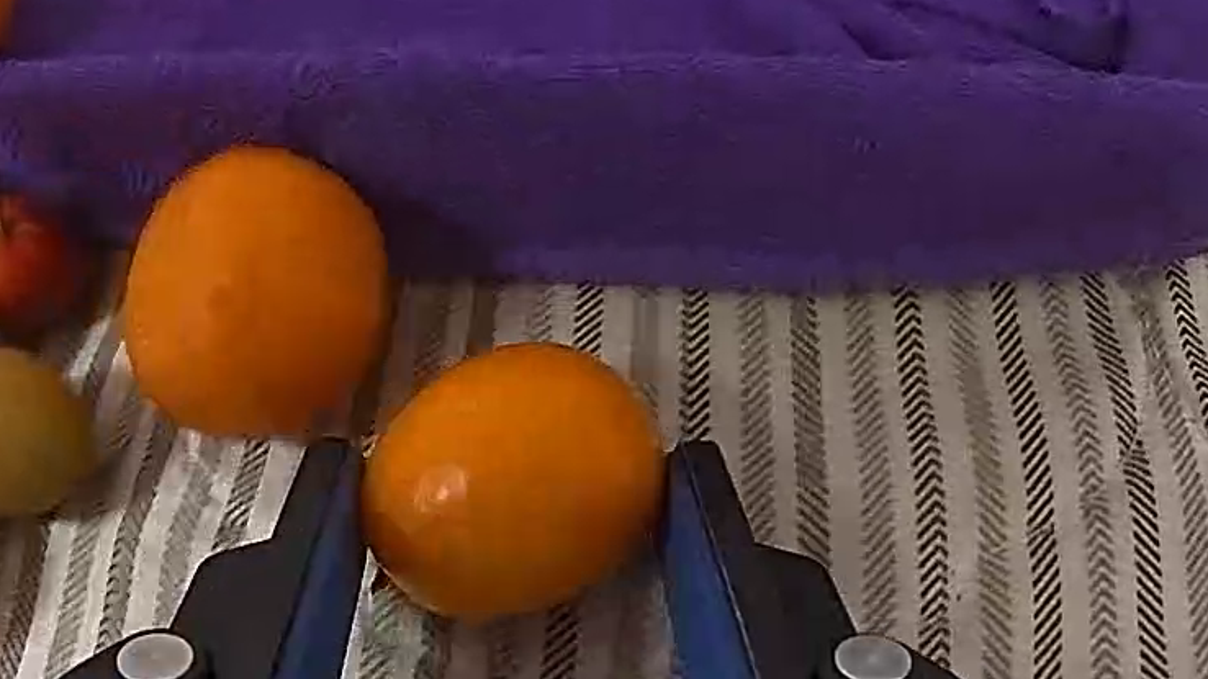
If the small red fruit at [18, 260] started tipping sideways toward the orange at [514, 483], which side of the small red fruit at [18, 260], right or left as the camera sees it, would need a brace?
right

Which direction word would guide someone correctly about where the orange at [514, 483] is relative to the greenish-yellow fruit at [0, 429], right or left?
right

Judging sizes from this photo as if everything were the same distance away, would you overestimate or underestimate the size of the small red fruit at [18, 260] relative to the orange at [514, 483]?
underestimate

